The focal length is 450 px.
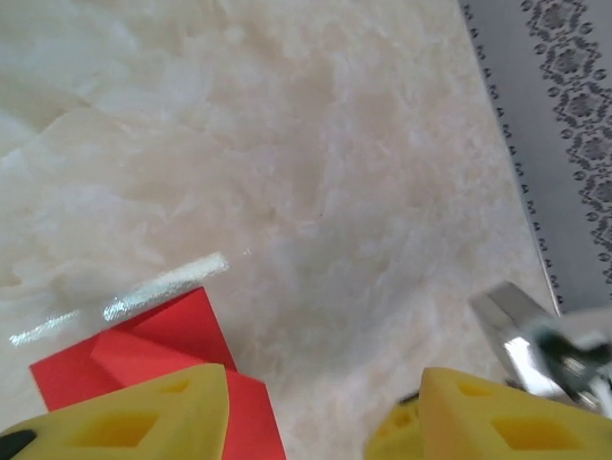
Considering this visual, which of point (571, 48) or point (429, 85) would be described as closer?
point (429, 85)

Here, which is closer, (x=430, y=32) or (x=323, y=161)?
(x=323, y=161)

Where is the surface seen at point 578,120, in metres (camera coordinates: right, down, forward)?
(0.361, -0.144, 0.573)

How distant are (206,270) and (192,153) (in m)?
0.072

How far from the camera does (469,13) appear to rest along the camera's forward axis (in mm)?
623

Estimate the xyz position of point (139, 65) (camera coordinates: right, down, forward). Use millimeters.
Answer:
(-98, -97, 264)

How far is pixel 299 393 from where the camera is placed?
0.977 feet

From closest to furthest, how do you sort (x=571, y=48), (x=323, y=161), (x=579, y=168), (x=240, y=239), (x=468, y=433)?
(x=468, y=433) → (x=240, y=239) → (x=323, y=161) → (x=571, y=48) → (x=579, y=168)

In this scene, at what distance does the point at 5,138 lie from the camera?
0.215m

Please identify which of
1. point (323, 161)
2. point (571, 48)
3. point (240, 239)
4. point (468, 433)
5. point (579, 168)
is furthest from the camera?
point (579, 168)

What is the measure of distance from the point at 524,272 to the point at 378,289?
26.7cm

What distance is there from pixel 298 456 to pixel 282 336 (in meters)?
0.077

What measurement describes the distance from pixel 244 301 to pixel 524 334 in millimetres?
170

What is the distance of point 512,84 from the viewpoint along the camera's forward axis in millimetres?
612

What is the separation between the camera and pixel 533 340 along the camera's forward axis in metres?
0.165

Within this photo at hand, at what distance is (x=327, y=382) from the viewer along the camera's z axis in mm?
315

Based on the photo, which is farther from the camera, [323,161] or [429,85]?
[429,85]

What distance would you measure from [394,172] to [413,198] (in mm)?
33

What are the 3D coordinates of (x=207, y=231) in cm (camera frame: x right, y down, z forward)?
(-6.0, 0.1, 27.5)

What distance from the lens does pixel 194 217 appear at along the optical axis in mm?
271

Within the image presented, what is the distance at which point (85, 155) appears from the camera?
23.7cm

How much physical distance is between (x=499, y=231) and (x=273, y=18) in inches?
13.49

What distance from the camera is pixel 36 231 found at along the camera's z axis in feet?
0.713
